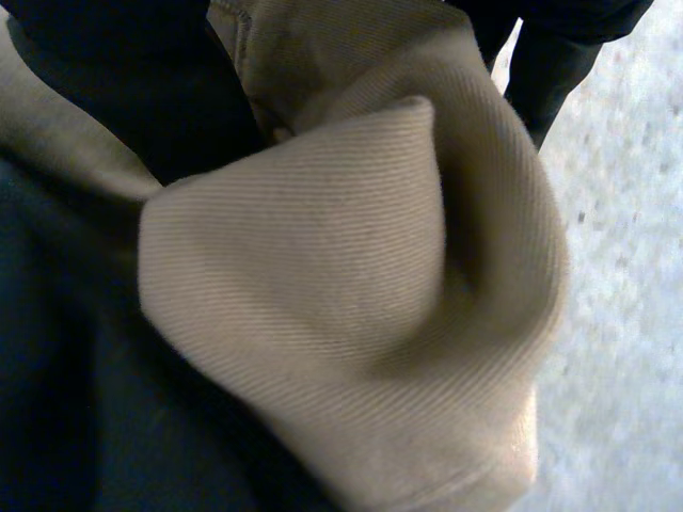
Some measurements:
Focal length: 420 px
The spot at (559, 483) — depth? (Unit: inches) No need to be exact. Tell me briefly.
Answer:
Close to 16 inches.
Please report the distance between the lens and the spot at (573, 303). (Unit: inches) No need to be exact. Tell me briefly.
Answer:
Roughly 17 inches from the viewpoint.
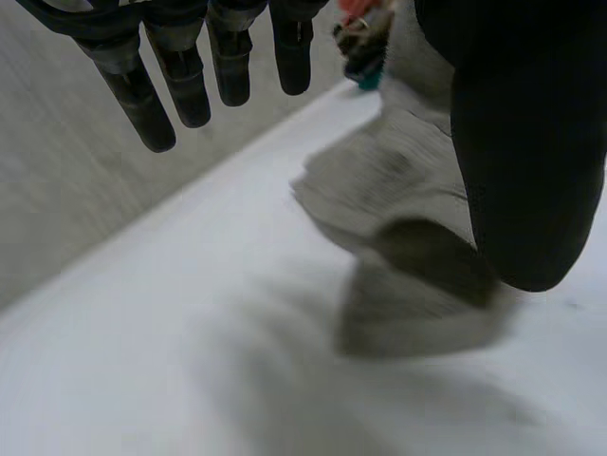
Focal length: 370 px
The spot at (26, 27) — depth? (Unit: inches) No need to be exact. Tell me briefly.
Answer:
Close to 22 inches.
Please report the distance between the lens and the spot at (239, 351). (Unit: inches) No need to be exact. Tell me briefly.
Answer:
Roughly 9 inches from the viewpoint.
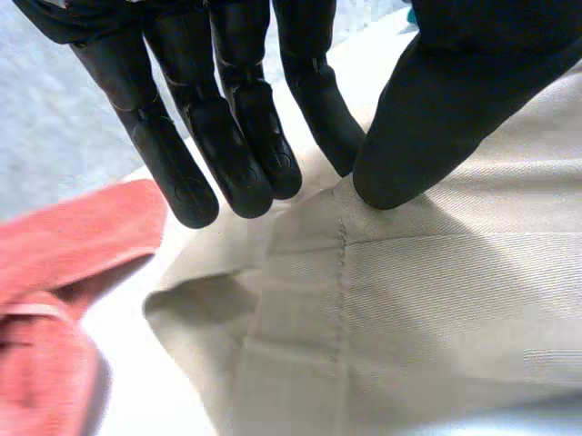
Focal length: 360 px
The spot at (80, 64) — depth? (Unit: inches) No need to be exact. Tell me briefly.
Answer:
Close to 22 inches.
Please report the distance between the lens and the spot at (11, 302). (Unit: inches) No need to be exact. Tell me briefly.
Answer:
Roughly 9 inches from the viewpoint.
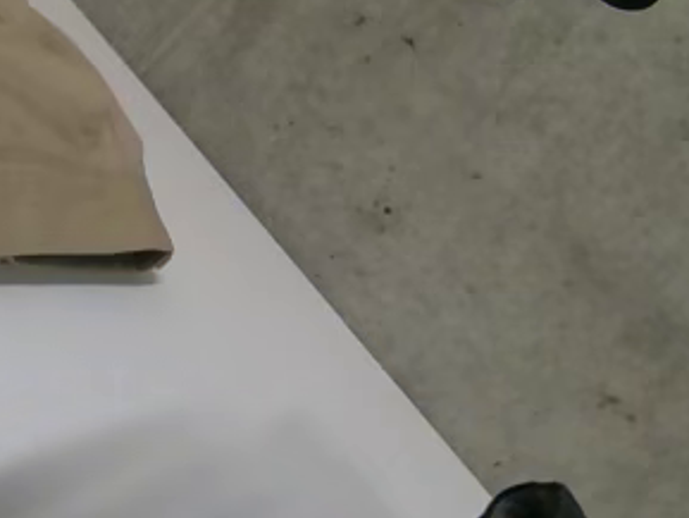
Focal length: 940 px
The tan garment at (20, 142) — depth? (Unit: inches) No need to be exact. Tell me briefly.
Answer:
Close to 15 inches.
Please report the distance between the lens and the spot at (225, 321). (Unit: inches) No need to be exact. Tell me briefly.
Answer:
Roughly 20 inches from the viewpoint.
